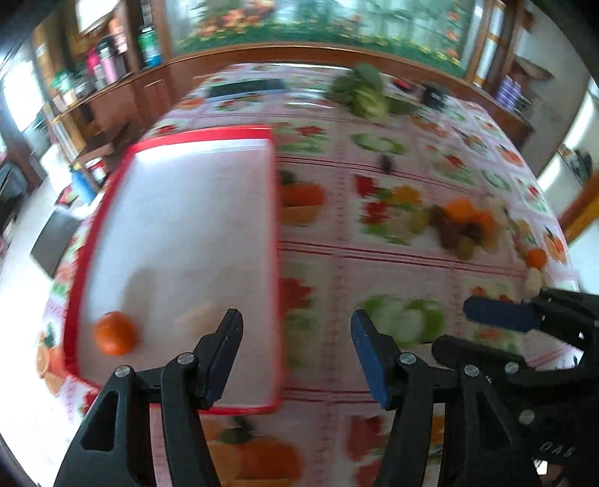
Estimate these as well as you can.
Relative to the camera, point x=304, y=274 sits at a depth of 19.4 centimetres.
Between point x=273, y=361 and point x=203, y=290, the distance is 8.0 centimetres.
Looking at point x=119, y=291 and point x=471, y=271, what sits nearer the lens is point x=119, y=291.
The estimated depth of point x=203, y=290 from the camera is 17.7 centimetres.
Relative to the camera, point x=273, y=361 sits at a depth of 15.2 centimetres.
In this image, the depth of point x=484, y=233 is roughly 20.3 centimetres.
Point x=297, y=419 is at a depth of 13.5 centimetres.
